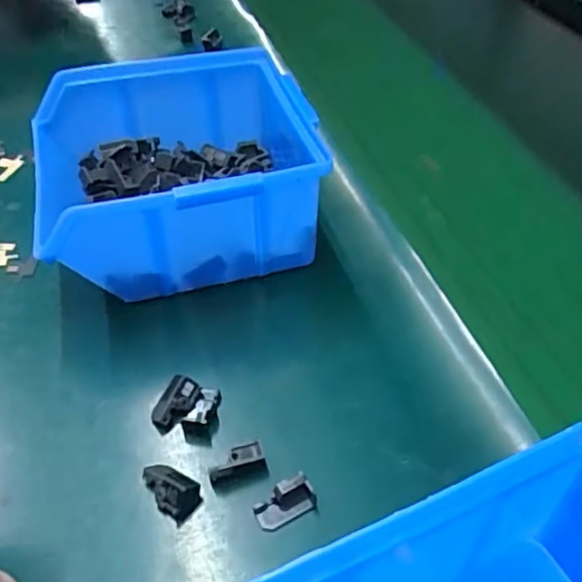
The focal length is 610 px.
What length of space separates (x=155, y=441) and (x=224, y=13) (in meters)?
0.449

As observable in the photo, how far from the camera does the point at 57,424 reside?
250 mm

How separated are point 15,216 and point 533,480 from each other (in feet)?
0.969

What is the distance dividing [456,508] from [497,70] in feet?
4.214

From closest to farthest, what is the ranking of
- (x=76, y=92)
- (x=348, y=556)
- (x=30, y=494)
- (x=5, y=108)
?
(x=348, y=556)
(x=30, y=494)
(x=76, y=92)
(x=5, y=108)

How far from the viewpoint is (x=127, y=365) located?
0.889 ft

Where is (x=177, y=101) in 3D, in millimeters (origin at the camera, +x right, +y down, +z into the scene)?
(-63, -106, 344)

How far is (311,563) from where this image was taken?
0.482 feet

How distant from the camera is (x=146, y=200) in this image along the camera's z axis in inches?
9.72

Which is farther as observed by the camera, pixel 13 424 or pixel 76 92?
pixel 76 92

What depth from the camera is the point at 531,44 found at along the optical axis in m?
1.218

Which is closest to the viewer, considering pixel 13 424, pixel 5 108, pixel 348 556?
pixel 348 556

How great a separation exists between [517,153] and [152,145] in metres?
0.417

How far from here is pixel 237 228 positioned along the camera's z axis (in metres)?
0.273

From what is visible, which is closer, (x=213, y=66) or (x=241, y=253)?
(x=241, y=253)

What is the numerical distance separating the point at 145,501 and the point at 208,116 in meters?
0.221

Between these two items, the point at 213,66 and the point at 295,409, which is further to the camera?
the point at 213,66

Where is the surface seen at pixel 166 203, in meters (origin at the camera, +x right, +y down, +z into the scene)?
(-0.050, -0.036, 0.249)

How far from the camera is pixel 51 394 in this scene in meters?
0.261

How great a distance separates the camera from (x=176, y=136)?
0.357 meters

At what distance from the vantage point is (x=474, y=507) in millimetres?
162

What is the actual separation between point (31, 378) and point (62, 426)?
0.104ft

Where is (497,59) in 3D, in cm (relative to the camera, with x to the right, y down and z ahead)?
(42.5, -47.7, 126.1)
